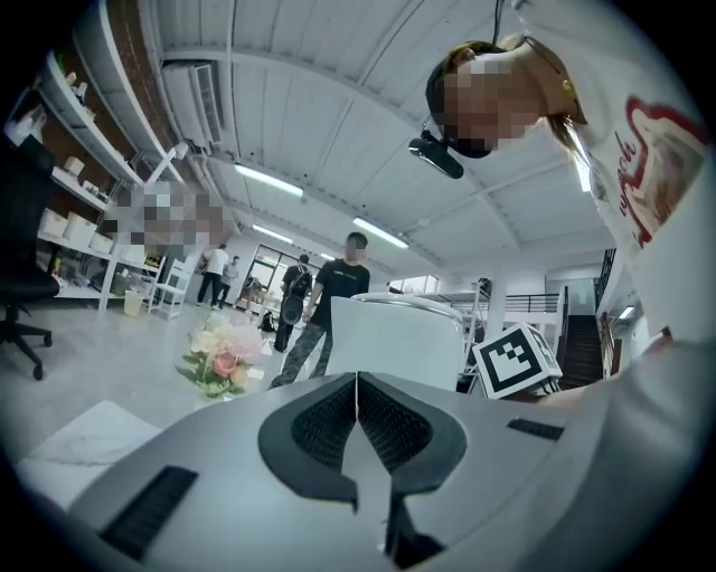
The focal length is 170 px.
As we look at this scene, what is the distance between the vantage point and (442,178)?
6.359 feet

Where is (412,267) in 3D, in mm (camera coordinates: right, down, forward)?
(1628, -563, 5016)

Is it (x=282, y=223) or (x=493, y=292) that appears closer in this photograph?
(x=493, y=292)

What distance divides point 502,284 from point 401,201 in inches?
94.30

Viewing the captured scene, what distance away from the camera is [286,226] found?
4.446 metres

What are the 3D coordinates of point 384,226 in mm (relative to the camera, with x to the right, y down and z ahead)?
(539, -1279, 3470)

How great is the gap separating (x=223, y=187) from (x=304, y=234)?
257.1 cm

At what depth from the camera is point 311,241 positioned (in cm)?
491.1

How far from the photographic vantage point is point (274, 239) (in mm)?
5261

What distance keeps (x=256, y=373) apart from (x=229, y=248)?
495.4 cm

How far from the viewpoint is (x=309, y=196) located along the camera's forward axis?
2834mm

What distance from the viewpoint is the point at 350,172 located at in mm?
2333

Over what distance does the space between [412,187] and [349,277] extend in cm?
183.7

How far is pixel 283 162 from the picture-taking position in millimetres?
2354

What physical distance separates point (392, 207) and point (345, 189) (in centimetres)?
89.2

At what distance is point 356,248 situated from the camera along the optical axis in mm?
1554

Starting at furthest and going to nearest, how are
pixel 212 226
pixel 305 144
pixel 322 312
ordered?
pixel 212 226, pixel 305 144, pixel 322 312

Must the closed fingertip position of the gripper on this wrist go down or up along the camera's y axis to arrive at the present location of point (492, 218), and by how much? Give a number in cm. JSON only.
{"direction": "up", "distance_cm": 102.9}

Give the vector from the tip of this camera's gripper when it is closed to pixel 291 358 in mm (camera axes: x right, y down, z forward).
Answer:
(-581, 561, 1204)

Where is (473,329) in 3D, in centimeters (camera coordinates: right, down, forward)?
(184.3, 69.6, 237.0)

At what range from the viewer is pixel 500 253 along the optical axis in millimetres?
2715

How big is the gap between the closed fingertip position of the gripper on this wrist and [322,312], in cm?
139.3

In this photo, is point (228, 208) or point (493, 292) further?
point (228, 208)

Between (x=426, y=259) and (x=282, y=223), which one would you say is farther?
(x=282, y=223)

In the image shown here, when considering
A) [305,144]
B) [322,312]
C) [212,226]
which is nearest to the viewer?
[322,312]

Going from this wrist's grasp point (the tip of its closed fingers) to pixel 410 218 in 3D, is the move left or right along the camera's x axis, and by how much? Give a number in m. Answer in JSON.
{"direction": "right", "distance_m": 0.950}

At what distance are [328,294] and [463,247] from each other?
318.3 cm
